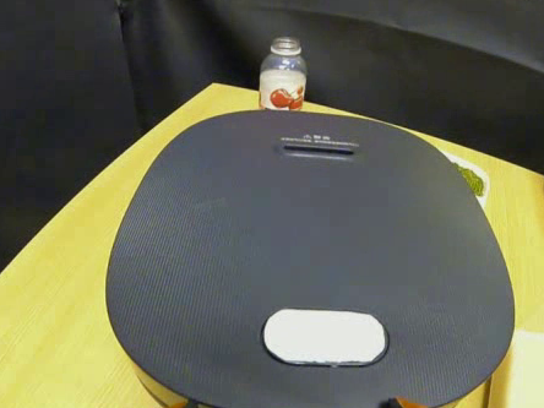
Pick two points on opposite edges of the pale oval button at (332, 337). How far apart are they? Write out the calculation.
Real size ≈ 4.9 cm
Edge pixels: (262, 335), (386, 339)
Apparent size = √((386 - 262)² + (339 - 335)²) = 124 px
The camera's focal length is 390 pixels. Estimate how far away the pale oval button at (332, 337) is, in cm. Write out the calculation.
Depth = focal length × real size / apparent size = 390 × 4.9 / 124 = 15.4 cm
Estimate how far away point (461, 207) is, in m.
0.209
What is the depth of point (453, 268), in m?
0.178
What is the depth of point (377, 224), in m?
0.193
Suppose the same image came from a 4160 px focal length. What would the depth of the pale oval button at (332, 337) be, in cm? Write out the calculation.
Depth = focal length × real size / apparent size = 4160 × 4.9 / 124 = 164.4 cm
